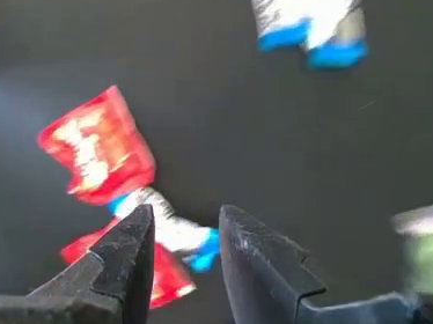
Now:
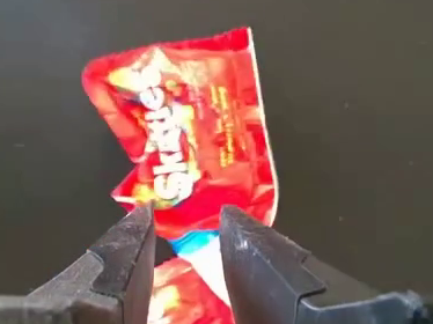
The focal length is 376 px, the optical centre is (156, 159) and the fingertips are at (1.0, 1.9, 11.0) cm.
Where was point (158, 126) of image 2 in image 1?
[81, 151]
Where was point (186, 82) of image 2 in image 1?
[90, 124]
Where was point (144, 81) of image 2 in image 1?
[69, 131]
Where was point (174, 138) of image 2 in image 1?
[90, 153]
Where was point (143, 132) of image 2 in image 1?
[74, 156]
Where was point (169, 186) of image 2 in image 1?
[95, 177]
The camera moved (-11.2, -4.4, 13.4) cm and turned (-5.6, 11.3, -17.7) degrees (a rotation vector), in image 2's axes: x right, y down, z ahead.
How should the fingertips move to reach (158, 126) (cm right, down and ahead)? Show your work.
Match in image 1: (81, 151)
Lens distortion: small
Corrected for the turn = (81, 151) rotated by (5.6, -11.3, 17.7) degrees = (12, 77)
Parallax in x = 12 − 158 = -146 px
Pixels from centre = 12 − 156 = -144 px
Depth = (focal length × move right − pixels from centre × move ahead) ÷ parallax = (376 × (-11.2) − (-144) × 13.4) ÷ (-146) = (-4211.2 − (-1929.6)) ÷ (-146) = -2281.6 ÷ (-146) = 15.6 cm
Right of the camera = (x − centre x) × depth ÷ focal length = (158 − 156) × 15.6 ÷ 376 = 0.1 cm
Down from the camera = (y − centre y) × depth ÷ focal length = (126 − 159) × 15.6 ÷ 376 = -1.4 cm
From the fingertips = (right, down, depth) − fingertips = (0.1, -1.4, 15.6) − (1.0, 1.9, 11.0) = (-0.9, -3.3, 4.6) cm
Would the fingertips close on that exact spot? no
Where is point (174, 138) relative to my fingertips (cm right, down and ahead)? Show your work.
Match in image 1: (90, 153)
Lens distortion: small
Corrected for the turn = (90, 153) rotated by (5.6, -11.3, 17.7) degrees = (21, 82)
Parallax in x = 21 − 174 = -153 px
Pixels from centre = 21 − 156 = -135 px
Depth = (focal length × move right − pixels from centre × move ahead) ÷ parallax = (376 × (-11.2) − (-135) × 13.4) ÷ (-153) = (-4211.2 − (-1809)) ÷ (-153) = -2402.2 ÷ (-153) = 15.7 cm
Right of the camera = (x − centre x) × depth ÷ focal length = (174 − 156) × 15.7 ÷ 376 = 0.8 cm
Down from the camera = (y − centre y) × depth ÷ focal length = (138 − 159) × 15.7 ÷ 376 = -0.9 cm
From the fingertips = (right, down, depth) − fingertips = (0.8, -0.9, 15.7) − (1.0, 1.9, 11.0) = (-0.2, -2.8, 4.7) cm
Would the fingertips close on that exact spot? no
